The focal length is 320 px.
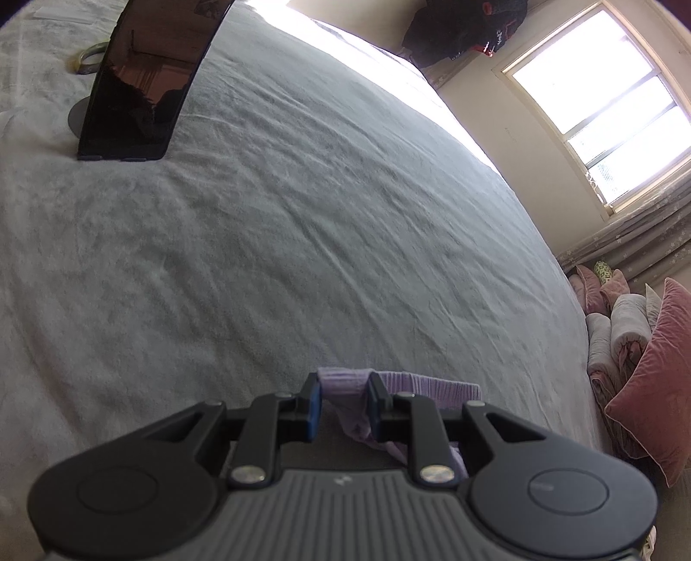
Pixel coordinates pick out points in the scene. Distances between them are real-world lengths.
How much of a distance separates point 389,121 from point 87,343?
0.647 meters

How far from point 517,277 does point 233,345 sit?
643 mm

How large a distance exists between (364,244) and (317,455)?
20.2 centimetres

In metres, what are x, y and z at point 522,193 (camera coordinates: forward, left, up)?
(2.099, -1.371, 0.846)

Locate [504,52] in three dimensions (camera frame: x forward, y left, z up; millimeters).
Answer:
(1680, -1244, 1943)

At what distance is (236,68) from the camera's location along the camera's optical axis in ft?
1.075

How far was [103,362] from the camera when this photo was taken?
0.414 feet

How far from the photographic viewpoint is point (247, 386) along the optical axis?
0.176m

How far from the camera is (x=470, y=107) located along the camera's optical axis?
2054mm

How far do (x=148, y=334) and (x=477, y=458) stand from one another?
0.527 ft

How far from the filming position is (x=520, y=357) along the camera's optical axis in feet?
1.493

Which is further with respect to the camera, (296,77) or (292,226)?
(296,77)

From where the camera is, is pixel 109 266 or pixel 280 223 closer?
pixel 109 266

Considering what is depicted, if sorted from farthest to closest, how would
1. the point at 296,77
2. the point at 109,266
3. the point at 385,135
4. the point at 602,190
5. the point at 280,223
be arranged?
the point at 602,190
the point at 385,135
the point at 296,77
the point at 280,223
the point at 109,266

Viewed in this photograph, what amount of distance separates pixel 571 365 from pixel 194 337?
34.88 inches

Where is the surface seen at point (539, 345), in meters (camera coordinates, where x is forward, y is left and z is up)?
(0.554, -0.390, -0.082)

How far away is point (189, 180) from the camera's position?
211 mm

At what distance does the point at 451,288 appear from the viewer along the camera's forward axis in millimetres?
395

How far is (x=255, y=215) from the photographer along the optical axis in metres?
0.236

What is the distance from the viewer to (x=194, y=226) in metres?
0.197

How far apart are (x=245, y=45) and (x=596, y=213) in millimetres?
2549

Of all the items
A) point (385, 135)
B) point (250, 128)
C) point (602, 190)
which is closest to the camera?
point (250, 128)

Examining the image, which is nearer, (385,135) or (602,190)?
(385,135)
